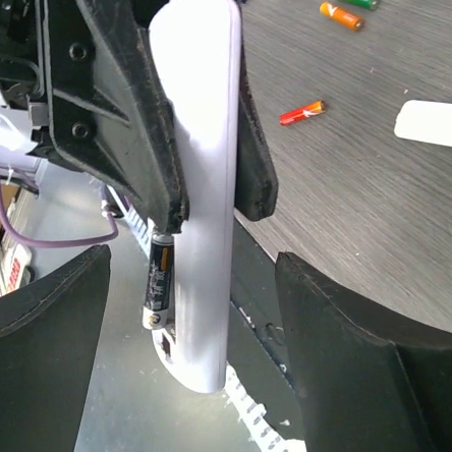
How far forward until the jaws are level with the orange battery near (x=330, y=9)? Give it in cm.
Approximately 25.4 centimetres.
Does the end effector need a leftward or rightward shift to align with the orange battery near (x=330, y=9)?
right
